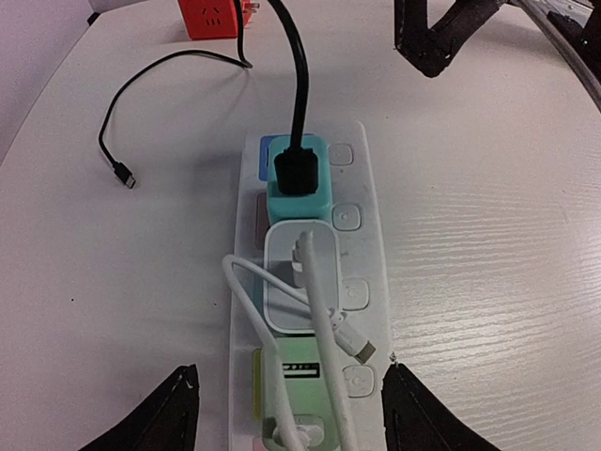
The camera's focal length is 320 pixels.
- Measure the sideways offset of the green adapter at <299, 376> from the jaws. Report lengths in cm. Just the number. Positive means left.
= -0.3
- State the gripper-frame displacement from the fingertips to the white adapter at <296, 279>. Report lengths in cm. Just the number. Use signs: + is left and up and forward.
= (-0.2, 2.1, 2.9)
- How far is the fingertip position from the red charger at <214, 13>? Report lengths in cm. Just the number.
= 33.3
- how far ahead of the gripper tips is the teal adapter at <300, 208> along its axis
Report lengths in cm. Just the number.
= 4.9
- Vertically, in the tool's frame, how far is it from the tool tip's line to the green adapter at <299, 376>? Report lengths in cm. Just the number. Use signs: + is up.
= 0.3
- Is the gripper lined up with the teal adapter at <300, 208> to within 2.6 cm?
= Nope.
